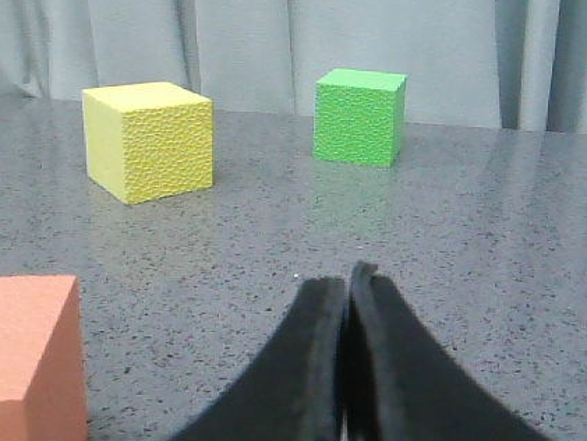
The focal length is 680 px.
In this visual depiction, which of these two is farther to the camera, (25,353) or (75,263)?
(75,263)

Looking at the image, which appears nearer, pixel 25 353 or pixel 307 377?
pixel 307 377

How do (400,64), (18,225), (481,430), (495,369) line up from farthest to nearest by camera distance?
(400,64) > (18,225) > (495,369) > (481,430)

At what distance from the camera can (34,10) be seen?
65.0 cm

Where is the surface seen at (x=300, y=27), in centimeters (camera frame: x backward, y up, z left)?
(-62.2, 17.9, -0.6)

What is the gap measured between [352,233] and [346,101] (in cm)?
13.7

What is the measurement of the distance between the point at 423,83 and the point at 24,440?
0.519m

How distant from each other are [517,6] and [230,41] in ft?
0.869

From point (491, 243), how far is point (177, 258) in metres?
0.177

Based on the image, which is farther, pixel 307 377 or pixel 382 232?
pixel 382 232

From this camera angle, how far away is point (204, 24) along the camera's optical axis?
0.618m

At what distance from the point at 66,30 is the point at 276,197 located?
1.053ft

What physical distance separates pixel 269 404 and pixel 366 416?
0.019 meters

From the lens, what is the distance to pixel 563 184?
487 millimetres

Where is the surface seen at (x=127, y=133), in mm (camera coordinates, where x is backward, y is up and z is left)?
(-413, 52, 98)

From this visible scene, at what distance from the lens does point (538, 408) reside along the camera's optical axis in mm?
260

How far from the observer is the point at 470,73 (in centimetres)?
61.3

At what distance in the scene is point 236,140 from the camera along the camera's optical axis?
1.853 ft

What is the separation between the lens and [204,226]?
15.88 inches

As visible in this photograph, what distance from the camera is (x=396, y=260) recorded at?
0.369 m

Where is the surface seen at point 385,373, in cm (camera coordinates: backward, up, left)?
(-8.6, -1.9, -1.1)

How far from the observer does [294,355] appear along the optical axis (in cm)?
9.1

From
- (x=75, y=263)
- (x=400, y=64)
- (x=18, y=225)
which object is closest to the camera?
(x=75, y=263)
